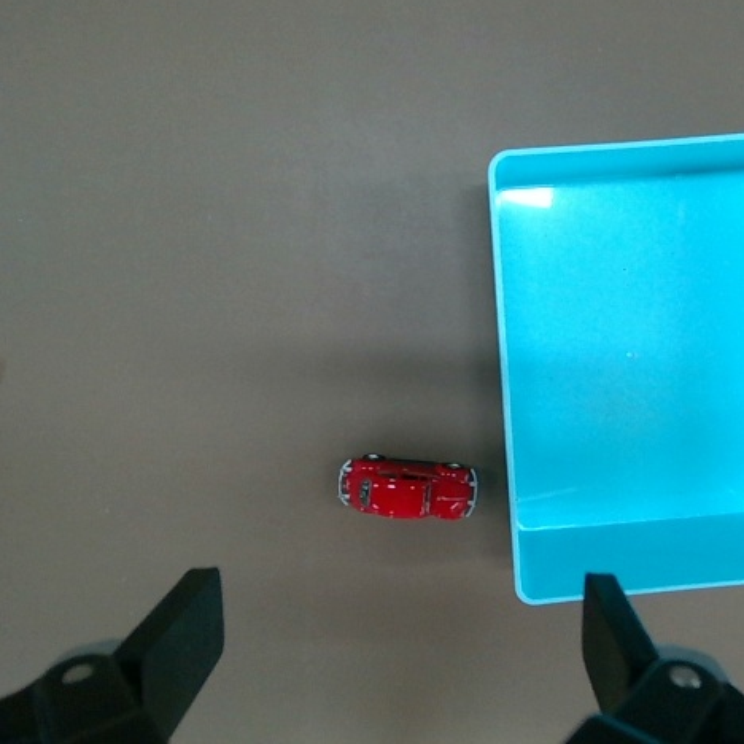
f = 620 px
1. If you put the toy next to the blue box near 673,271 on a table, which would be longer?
The blue box
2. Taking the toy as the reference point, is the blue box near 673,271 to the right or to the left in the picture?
Right
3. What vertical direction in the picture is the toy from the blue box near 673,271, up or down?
Down
